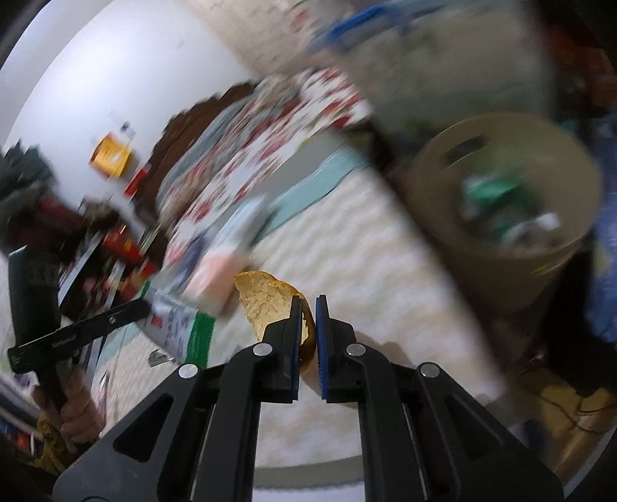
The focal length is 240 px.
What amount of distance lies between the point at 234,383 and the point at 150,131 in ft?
8.51

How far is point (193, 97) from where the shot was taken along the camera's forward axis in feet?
6.03

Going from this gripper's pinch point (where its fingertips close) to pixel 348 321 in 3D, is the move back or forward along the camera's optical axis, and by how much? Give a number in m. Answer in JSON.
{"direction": "forward", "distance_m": 0.035}

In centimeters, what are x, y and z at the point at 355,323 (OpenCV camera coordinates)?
(3.4, 5.3, 15.9)

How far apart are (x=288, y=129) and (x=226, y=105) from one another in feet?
4.93

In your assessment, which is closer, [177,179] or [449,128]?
[449,128]

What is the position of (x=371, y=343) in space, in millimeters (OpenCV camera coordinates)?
(42, 63, 142)

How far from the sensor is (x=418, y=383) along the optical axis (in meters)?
0.07

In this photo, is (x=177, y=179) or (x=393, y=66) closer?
(x=393, y=66)

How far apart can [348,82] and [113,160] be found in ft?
7.87

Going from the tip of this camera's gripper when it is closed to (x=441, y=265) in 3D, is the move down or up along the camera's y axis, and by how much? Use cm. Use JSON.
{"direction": "up", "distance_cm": 2.4}

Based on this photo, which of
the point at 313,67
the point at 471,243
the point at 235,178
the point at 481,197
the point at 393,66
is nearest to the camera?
the point at 471,243

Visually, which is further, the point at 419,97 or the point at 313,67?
the point at 313,67

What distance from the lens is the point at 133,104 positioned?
1.57 m

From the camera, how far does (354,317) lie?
0.16m

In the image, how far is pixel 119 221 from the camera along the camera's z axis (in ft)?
6.20

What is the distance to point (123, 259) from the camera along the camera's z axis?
1726 millimetres

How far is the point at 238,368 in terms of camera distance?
7.3 centimetres

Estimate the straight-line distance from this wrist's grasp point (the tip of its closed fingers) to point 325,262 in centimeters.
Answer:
9.3

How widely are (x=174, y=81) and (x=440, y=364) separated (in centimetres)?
273.5

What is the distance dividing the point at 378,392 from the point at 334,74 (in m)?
1.51

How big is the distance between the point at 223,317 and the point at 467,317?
246mm

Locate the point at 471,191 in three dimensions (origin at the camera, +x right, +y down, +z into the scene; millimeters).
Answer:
(195, -67, 227)

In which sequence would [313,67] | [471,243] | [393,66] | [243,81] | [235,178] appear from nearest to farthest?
1. [471,243]
2. [393,66]
3. [235,178]
4. [313,67]
5. [243,81]

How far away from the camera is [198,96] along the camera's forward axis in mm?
1851

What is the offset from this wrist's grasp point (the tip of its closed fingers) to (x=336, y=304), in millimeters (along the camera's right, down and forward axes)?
(22, 8, 52)

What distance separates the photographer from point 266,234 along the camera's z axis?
32.3 centimetres
